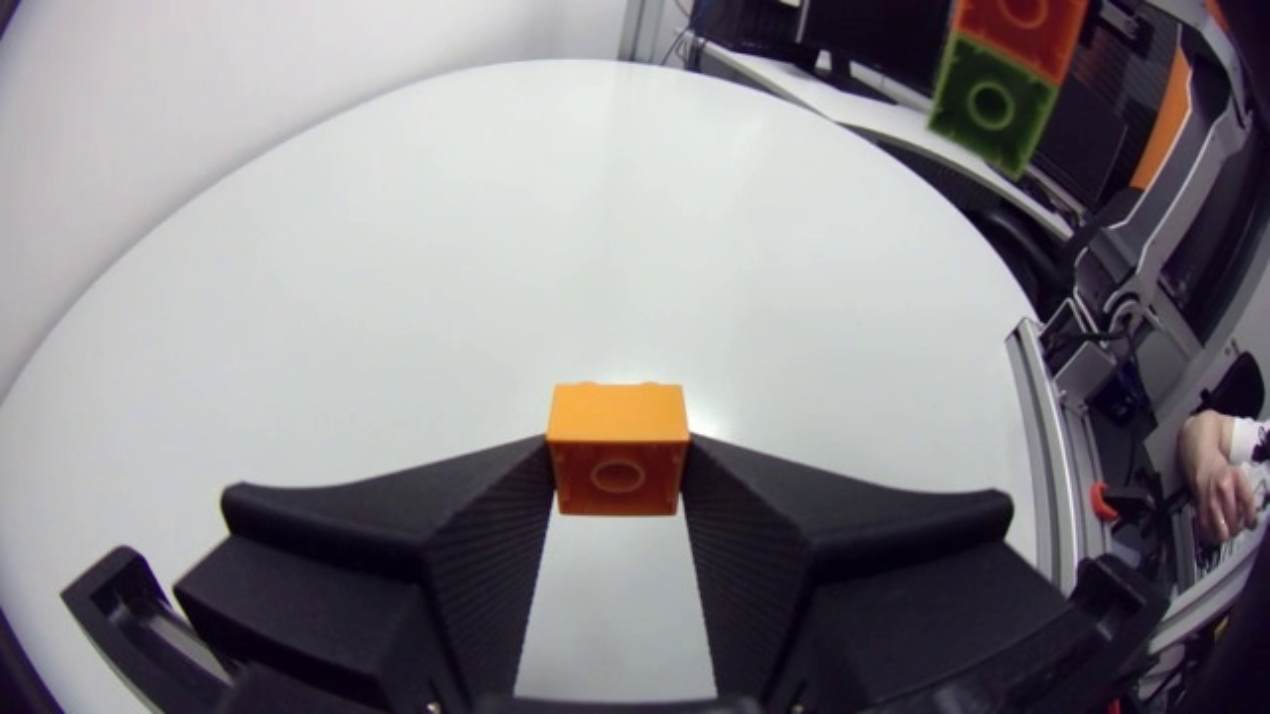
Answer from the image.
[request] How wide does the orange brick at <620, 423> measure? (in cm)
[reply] About 2.9 cm across.
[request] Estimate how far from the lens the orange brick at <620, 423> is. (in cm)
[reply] Somewhere near 9.5 cm.
